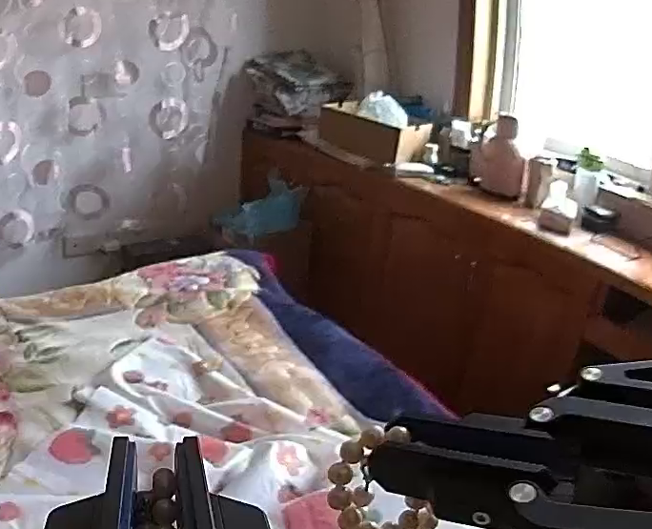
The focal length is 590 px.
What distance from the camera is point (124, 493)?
90 millimetres

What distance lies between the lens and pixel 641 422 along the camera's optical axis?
14.9cm

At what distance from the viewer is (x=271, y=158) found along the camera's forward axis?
2.178 meters

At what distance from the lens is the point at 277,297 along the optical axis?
1.389 meters

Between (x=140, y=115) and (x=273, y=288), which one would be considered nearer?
(x=273, y=288)

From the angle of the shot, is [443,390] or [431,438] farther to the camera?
[443,390]

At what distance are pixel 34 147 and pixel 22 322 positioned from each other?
2.945ft

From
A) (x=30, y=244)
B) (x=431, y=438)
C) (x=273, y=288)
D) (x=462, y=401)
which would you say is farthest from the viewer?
(x=30, y=244)

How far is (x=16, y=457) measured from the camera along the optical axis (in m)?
0.760

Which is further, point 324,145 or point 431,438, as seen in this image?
point 324,145

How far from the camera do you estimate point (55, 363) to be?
1.021 metres

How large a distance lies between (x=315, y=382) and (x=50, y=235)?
1299mm

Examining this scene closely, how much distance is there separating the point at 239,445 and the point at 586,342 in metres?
0.923

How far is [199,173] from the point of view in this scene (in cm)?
219.0

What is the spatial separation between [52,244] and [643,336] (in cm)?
188.1

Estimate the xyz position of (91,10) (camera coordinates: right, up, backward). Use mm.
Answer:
(-731, 874, -1733)

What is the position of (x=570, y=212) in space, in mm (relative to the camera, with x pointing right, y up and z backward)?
(674, 147, -1497)

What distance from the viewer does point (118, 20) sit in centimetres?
180.1

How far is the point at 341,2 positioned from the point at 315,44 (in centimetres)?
24.3

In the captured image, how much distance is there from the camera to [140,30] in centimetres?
186.1

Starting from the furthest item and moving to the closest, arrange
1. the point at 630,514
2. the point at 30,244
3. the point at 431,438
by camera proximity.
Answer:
the point at 30,244 > the point at 431,438 > the point at 630,514

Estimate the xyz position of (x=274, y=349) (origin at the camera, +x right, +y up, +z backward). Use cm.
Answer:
(-10.4, -17.1, -117.9)

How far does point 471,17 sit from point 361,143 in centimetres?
62.1
